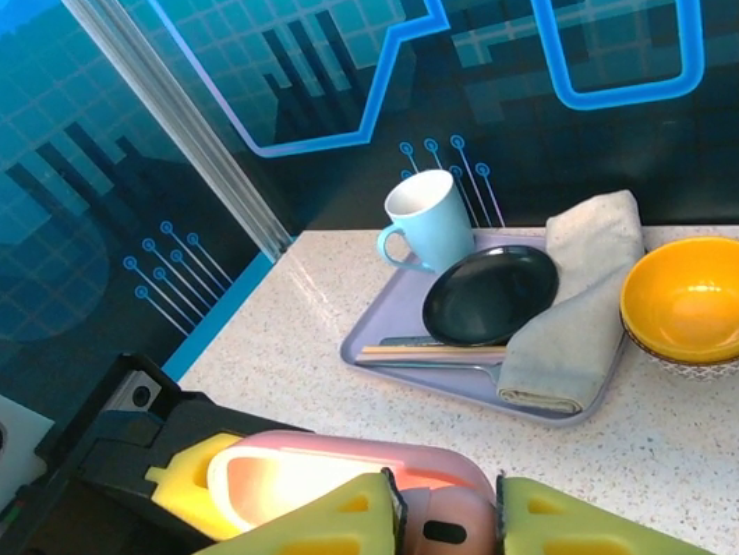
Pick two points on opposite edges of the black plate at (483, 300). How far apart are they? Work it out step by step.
True size ≈ 14.7 cm
Edge pixels: (437, 338), (543, 252)
Apparent size = √((543 - 437)² + (338 - 252)²) = 136 px
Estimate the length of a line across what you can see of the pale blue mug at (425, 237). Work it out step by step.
True size ≈ 11.3 cm
Edge pixels: (403, 182), (439, 272)
Apparent size = √((439 - 403)² + (272 - 182)²) = 97 px
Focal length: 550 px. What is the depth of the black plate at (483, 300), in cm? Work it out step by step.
Distance from the camera = focal length × true size / apparent size = 550 × 14.7 / 136 = 59.4 cm
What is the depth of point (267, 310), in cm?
77.1
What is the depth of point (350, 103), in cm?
64.9
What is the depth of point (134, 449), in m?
0.128
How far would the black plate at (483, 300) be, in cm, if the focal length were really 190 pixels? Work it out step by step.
Distance from the camera = focal length × true size / apparent size = 190 × 14.7 / 136 = 20.5 cm
